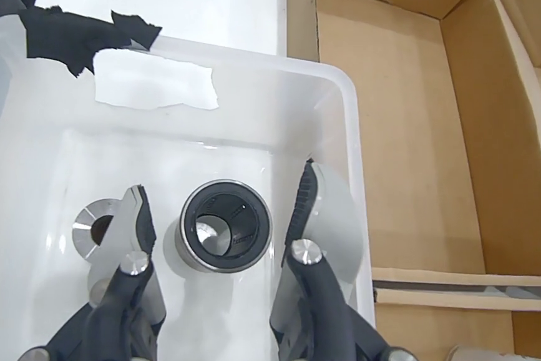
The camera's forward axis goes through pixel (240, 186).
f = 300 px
Tell me the x, y and z of the black-rimmed bearing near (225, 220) as seen from the camera, in cm, with x right, y up, z forward.
Answer: (-0.6, -2.2, 18.8)
